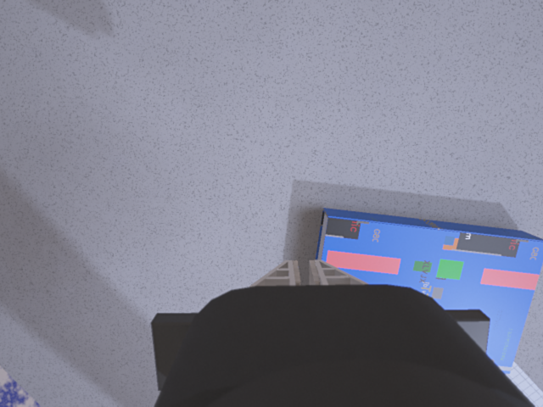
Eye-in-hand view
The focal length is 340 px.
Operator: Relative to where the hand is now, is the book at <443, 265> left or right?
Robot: right
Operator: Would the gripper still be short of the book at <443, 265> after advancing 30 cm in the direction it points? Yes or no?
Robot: No.
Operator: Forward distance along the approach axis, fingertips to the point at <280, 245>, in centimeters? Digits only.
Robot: 16.5
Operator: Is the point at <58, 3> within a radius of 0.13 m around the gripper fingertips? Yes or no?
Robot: No.
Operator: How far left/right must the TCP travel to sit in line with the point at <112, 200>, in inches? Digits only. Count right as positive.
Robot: -6.4
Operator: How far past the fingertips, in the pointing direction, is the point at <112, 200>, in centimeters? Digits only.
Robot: 16.5
